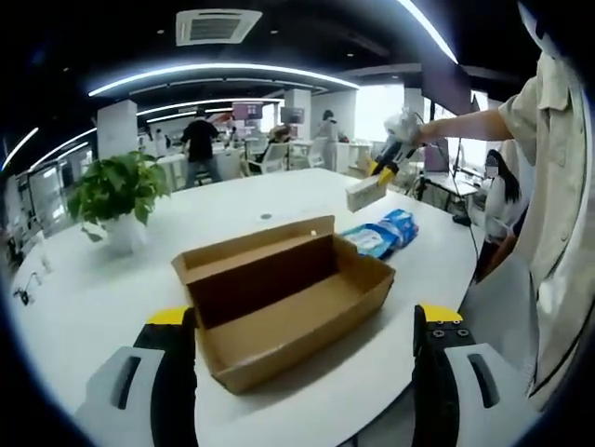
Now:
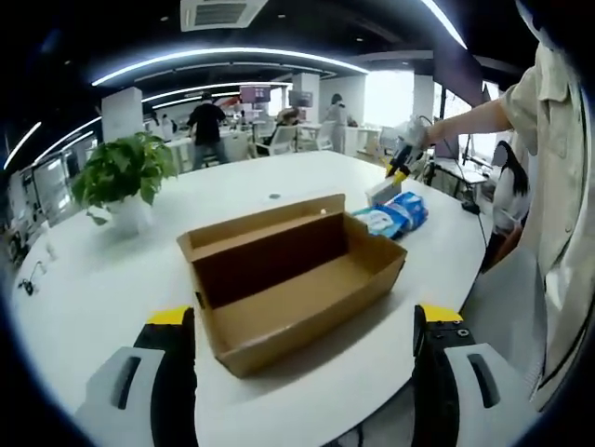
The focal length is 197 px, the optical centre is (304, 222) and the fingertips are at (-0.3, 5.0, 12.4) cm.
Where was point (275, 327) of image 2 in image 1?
[269, 346]
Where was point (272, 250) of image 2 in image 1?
[264, 272]
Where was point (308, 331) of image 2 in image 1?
[299, 350]
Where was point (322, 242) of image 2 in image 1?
[312, 263]
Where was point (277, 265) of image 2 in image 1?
[269, 287]
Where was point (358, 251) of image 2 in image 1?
[348, 271]
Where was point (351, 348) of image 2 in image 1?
[343, 365]
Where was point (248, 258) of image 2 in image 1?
[241, 280]
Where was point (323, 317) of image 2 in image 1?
[314, 336]
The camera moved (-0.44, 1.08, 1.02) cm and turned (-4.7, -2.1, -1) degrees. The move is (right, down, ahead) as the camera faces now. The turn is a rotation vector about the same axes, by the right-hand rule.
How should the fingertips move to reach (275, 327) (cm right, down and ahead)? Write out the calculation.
In image 1: (269, 346)
Lens distortion: too large to triangulate
Depth ≈ 25.5 cm
Right of the camera ≈ -4.3 cm
Down from the camera ≈ 15.2 cm
Offset = (right, down, depth) − fingertips = (-4.3, 15.2, 25.5) − (-0.3, 5.0, 12.4) = (-4.0, 10.2, 13.1) cm
Between the fingers? no
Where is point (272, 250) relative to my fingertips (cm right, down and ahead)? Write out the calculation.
In image 1: (264, 272)
Lens distortion: small
Corrected for the turn = (264, 272) rotated by (4.7, 2.1, 1) degrees = (271, 254)
Shift in y = 254 − 250 = 4 px, too small to triangulate
Depth ≈ 31.8 cm
Right of the camera ≈ -5.3 cm
Down from the camera ≈ 4.7 cm
Offset = (right, down, depth) − fingertips = (-5.3, 4.7, 31.8) − (-0.3, 5.0, 12.4) = (-5.0, -0.3, 19.4) cm
Between the fingers? no
